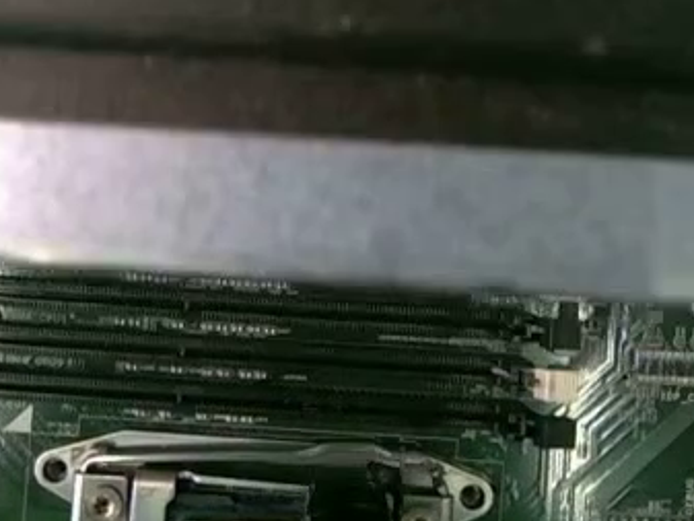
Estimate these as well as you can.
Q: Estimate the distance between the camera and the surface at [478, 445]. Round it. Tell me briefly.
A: It's 19cm away.
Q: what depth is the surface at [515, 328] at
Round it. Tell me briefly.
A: 18cm from the camera.
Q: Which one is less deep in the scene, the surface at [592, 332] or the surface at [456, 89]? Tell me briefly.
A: Pretty sure it's the surface at [456, 89].
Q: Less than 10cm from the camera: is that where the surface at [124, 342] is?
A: No
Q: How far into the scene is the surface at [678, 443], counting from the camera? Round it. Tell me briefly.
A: Depth: 20cm.
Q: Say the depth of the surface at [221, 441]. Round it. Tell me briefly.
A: Roughly 19cm.
